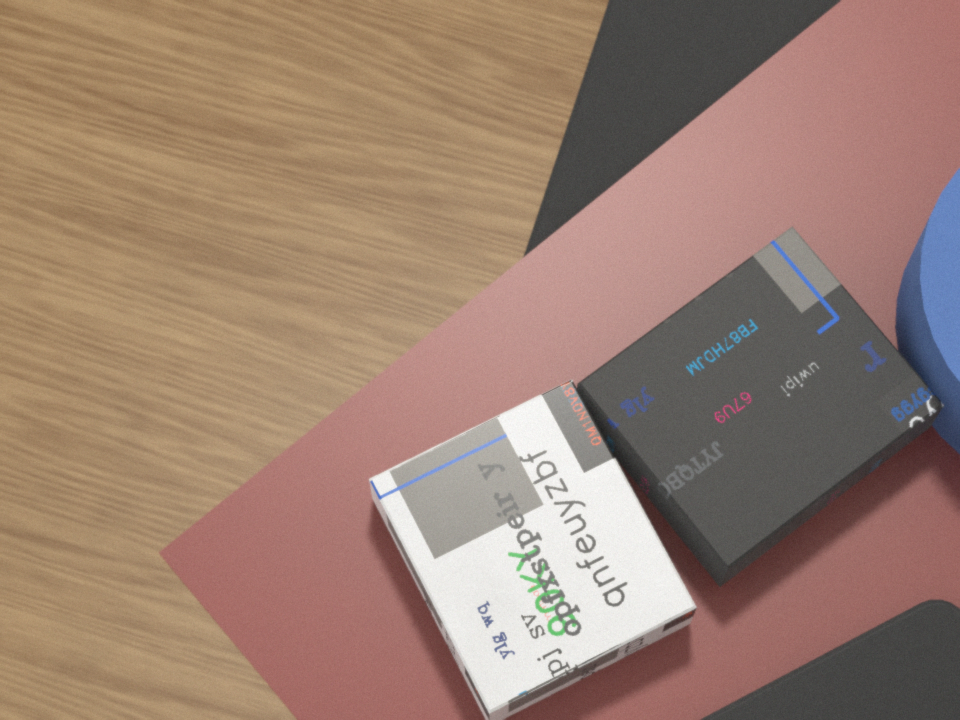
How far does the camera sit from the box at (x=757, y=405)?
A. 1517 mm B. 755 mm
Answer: B
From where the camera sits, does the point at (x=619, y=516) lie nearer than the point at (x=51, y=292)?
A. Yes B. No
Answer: A
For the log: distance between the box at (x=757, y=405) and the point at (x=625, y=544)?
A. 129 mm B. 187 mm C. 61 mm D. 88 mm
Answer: C
